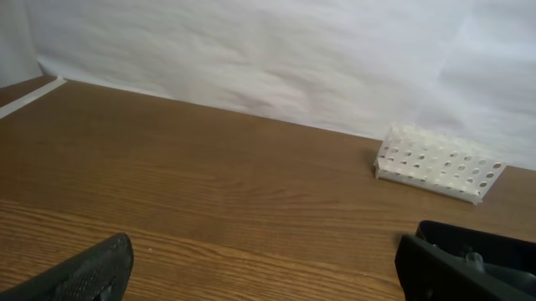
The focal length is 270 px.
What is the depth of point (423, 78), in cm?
56.5
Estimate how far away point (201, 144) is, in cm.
49.6
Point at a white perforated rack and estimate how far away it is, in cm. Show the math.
Location: (440, 163)
Edges: (381, 147), (495, 178)
Apparent span = √((495 − 381)² + (178 − 147)²) = 118 px
Real span ≈ 18.7 cm
Depth = focal length × real span / apparent span = 270 × 18.7 / 118 = 42.8 cm
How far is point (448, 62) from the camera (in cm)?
54.5
